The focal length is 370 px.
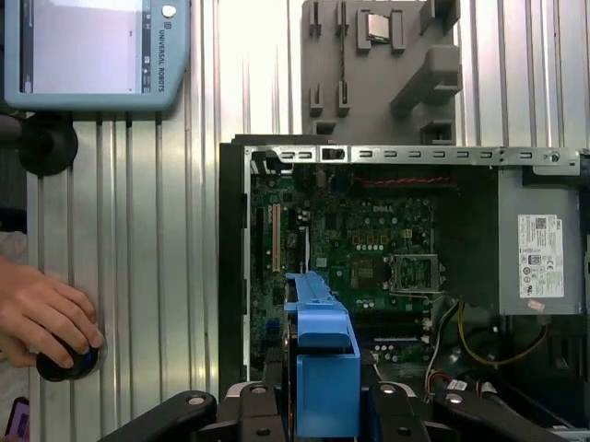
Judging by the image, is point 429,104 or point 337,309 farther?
point 429,104

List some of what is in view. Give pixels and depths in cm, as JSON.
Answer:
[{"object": "black knob", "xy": [72, 370], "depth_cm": 43.5}, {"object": "disk", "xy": [324, 368], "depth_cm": 12.3}]

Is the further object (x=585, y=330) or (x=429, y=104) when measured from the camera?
(x=429, y=104)

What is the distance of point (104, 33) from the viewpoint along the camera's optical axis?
0.464m

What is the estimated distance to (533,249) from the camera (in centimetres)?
33.9

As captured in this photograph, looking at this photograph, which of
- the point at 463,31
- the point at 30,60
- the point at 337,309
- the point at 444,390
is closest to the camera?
the point at 444,390

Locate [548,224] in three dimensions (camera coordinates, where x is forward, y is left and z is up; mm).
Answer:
(340, -240, 1)

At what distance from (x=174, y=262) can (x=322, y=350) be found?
400 millimetres

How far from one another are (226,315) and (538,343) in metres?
0.354

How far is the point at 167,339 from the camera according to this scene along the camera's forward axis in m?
0.486

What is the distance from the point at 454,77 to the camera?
1.528 ft

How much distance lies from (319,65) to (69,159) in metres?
0.358

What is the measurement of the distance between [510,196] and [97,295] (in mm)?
503

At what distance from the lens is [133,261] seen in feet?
1.604

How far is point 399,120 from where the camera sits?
19.43 inches

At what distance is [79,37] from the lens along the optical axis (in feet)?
1.518

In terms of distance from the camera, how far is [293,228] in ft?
1.533

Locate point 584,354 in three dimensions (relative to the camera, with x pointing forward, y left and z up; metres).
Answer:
(0.333, -0.268, -0.119)
